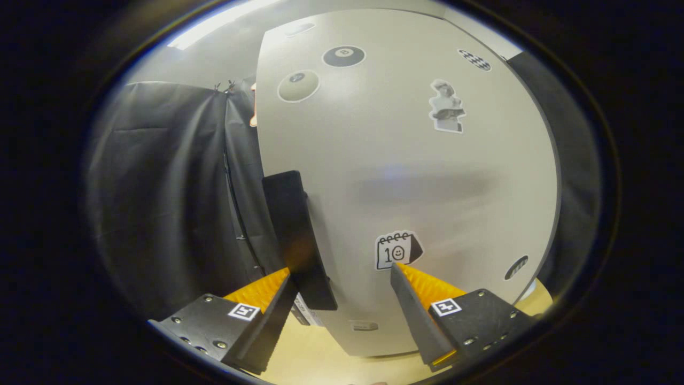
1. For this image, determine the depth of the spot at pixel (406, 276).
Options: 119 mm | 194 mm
119 mm
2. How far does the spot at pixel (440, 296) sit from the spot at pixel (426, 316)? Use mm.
26 mm
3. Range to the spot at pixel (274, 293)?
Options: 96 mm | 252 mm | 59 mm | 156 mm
96 mm
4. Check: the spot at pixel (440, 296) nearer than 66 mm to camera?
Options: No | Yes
No
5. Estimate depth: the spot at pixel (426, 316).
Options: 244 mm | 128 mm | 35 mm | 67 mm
67 mm
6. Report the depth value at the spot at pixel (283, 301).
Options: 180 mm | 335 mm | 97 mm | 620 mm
97 mm
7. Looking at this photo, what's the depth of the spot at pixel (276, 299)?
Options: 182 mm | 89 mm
89 mm
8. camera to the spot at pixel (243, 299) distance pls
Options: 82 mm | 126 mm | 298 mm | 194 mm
82 mm
